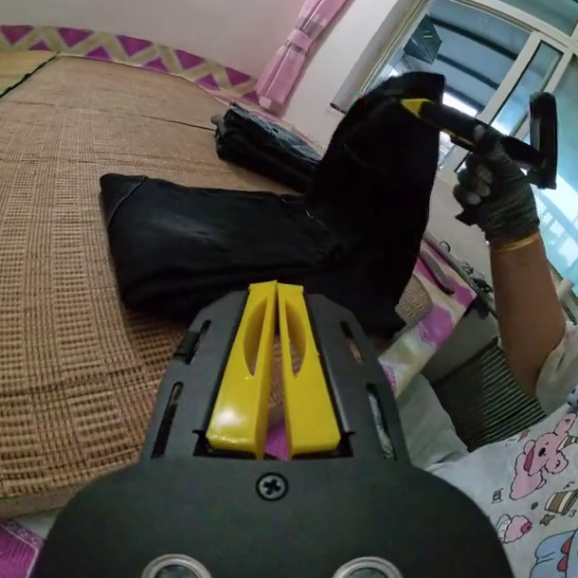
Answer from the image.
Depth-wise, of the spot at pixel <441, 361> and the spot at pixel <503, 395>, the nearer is the spot at pixel <503, 395>.
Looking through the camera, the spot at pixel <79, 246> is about 20.2 cm away.
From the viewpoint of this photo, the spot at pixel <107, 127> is 38.2 cm away.
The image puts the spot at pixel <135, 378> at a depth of 16.2 cm.
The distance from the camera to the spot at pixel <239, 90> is 151.0 cm.
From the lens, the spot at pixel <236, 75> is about 141.4 cm away.
